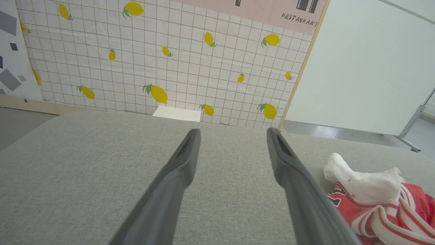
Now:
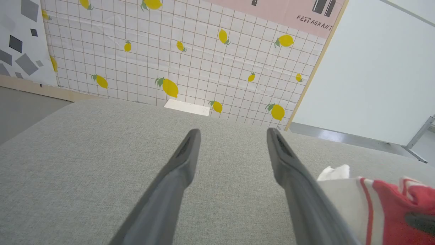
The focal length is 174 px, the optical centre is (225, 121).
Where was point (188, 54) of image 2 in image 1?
[174, 59]
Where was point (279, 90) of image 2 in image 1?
[269, 89]
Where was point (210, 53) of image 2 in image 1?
[197, 56]
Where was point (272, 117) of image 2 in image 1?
[265, 116]
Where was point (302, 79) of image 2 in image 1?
[291, 77]
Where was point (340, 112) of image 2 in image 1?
[332, 107]
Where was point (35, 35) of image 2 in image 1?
[15, 49]
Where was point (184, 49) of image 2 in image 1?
[170, 54]
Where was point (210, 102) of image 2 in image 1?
[201, 106]
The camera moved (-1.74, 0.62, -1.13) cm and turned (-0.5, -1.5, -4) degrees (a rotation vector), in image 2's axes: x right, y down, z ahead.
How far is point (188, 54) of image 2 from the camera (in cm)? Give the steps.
Same point in image 1: (174, 59)
Lens distortion: small
Without the rotation = (174, 59) rotated by (0.5, 1.5, 4) degrees = (183, 54)
Parallax in x = 183 - 188 = -5 px, too small to triangulate
Depth by eye ≈ 81.3 cm
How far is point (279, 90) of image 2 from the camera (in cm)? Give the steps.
Same point in image 1: (269, 89)
Lens distortion: small
Without the rotation = (269, 89) rotated by (0.5, 1.5, 4) degrees = (276, 91)
Parallax in x = 276 - 279 = -3 px, too small to triangulate
Depth by eye ≈ 91.4 cm
